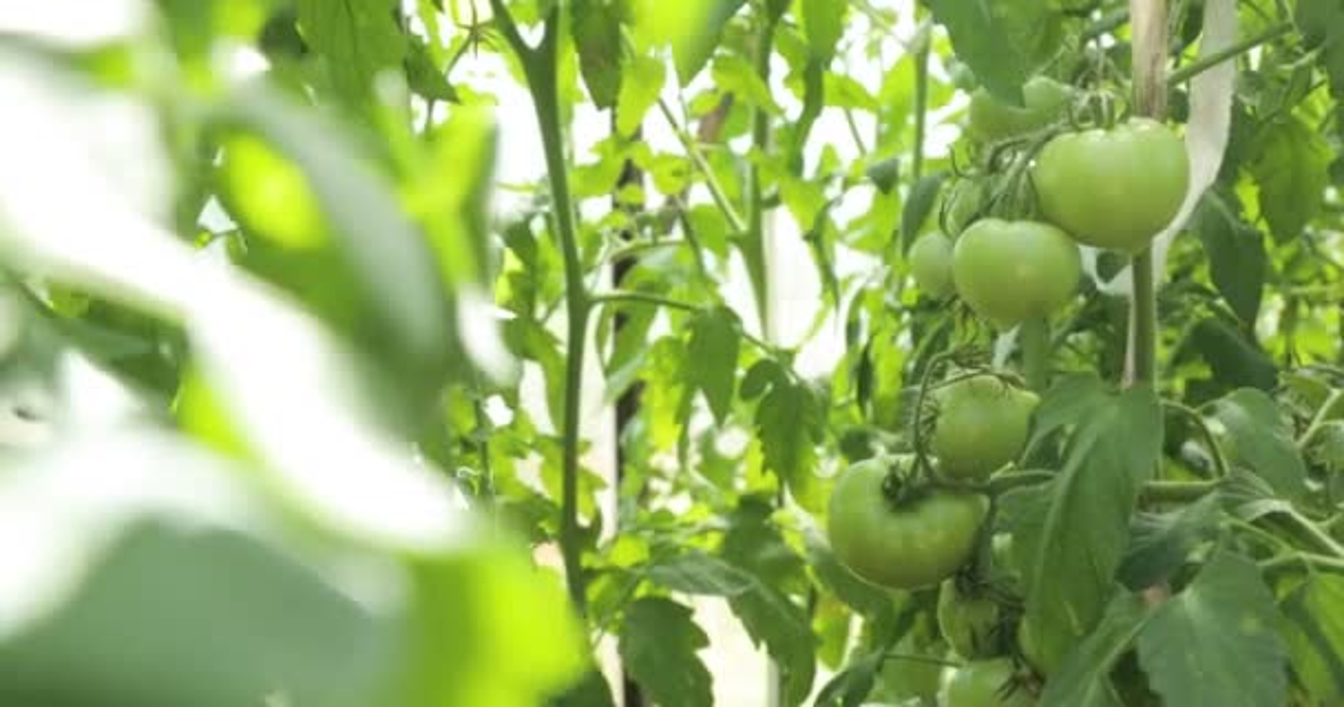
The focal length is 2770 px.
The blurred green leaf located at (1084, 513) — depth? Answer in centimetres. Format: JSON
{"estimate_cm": 139}
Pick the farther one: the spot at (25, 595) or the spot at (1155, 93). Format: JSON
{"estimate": "spot at (1155, 93)"}
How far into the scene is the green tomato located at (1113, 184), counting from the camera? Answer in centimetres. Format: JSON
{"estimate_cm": 138}
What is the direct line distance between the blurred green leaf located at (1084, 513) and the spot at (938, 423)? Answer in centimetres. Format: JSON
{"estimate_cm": 14}
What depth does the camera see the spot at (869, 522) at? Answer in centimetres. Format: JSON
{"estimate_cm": 150}
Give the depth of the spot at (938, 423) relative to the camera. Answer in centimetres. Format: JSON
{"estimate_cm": 151}
